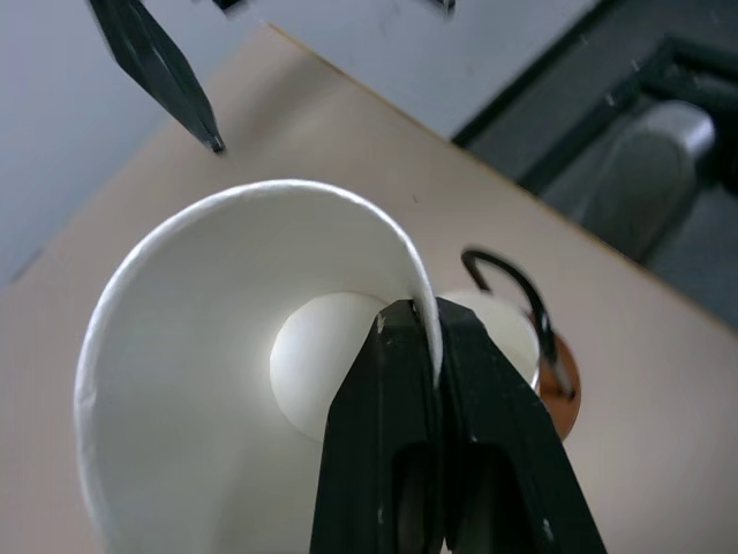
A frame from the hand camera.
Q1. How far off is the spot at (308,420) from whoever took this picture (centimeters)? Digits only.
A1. 13.2

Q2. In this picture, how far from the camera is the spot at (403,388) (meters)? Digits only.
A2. 0.063

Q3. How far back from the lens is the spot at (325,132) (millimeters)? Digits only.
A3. 459

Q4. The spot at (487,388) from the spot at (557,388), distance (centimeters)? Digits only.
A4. 24.6

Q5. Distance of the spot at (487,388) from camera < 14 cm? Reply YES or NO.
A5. YES

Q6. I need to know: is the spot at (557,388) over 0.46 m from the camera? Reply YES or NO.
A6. NO

